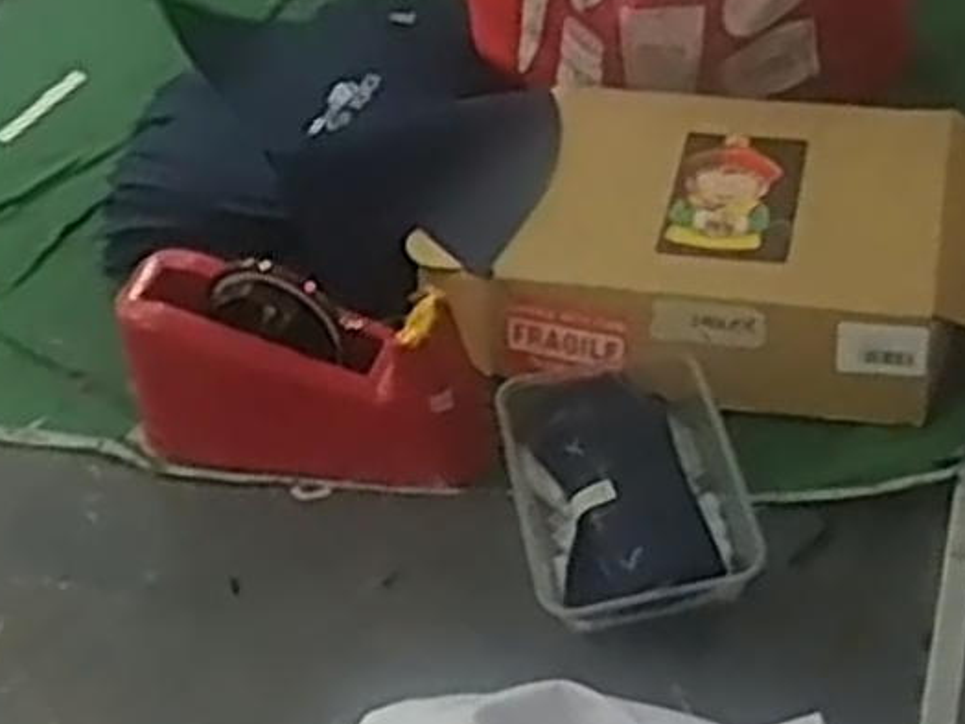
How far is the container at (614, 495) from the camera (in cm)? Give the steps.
Opposite edges: (604, 370), (661, 617)
True span ≈ 14.1 cm
Span in the image = √((661 - 604)² + (617 - 370)²) = 253 px
Focal length ≈ 1440 px
Distance from the camera = focal length × true span / span in the image = 1440 × 14.1 / 253 = 80.3 cm
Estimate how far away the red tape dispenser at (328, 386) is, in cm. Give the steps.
Opposite edges: (120, 346), (494, 408)
True span ≈ 21.6 cm
Span in the image = √((494 - 120)² + (408 - 346)²) = 379 px
Distance from the camera = focal length × true span / span in the image = 1440 × 21.6 / 379 = 82.1 cm
